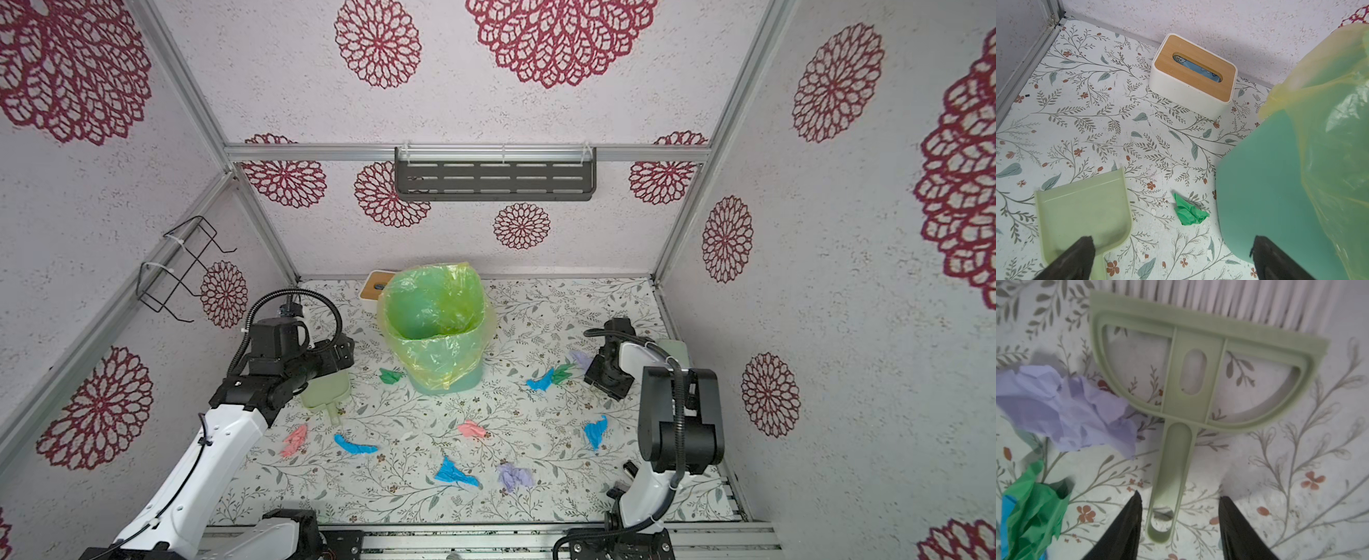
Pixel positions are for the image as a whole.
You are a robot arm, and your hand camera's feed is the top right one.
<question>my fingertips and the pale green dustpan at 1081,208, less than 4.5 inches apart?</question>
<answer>no</answer>
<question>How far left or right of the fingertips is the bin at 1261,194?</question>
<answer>right 109 millimeters</answer>
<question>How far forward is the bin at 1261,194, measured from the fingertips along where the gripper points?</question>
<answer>about 100 millimeters</answer>
